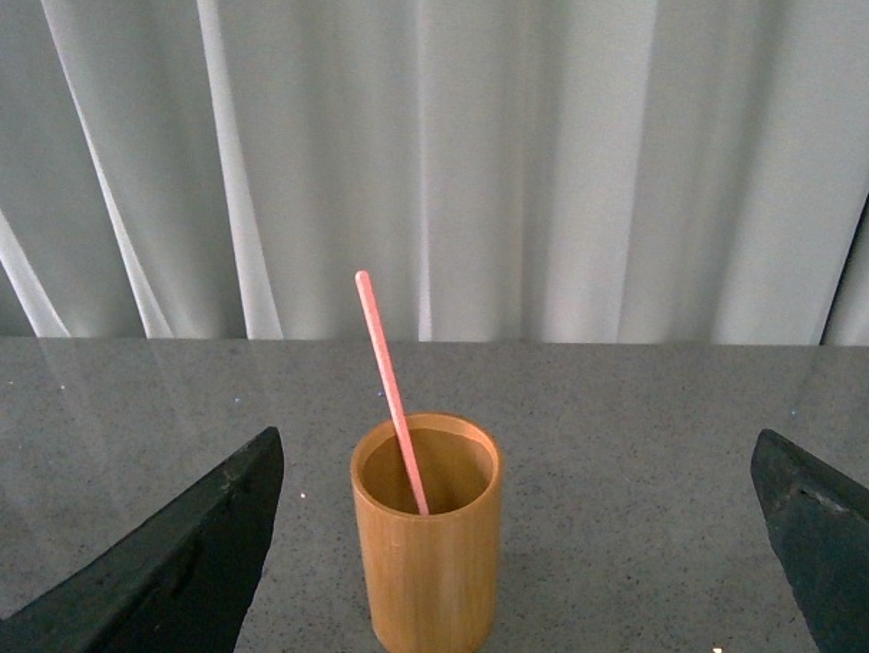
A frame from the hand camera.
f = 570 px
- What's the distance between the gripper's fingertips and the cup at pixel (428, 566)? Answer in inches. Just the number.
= 8.7
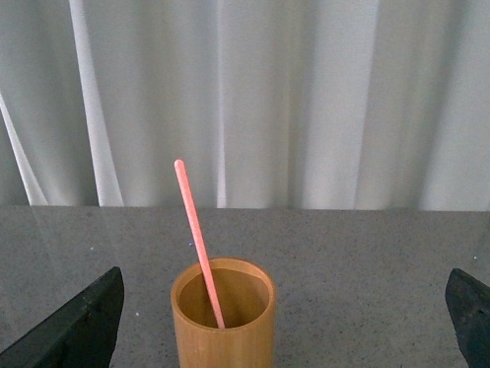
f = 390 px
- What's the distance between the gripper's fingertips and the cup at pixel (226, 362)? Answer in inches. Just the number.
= 8.6
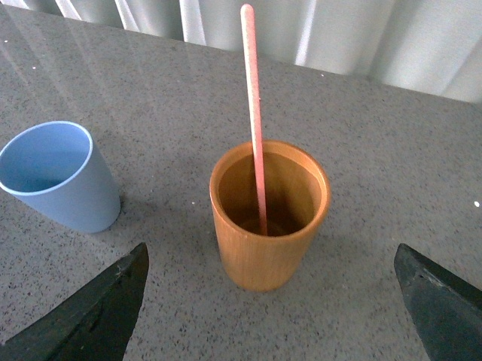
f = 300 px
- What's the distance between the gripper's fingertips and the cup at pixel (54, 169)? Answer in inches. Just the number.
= 10.8
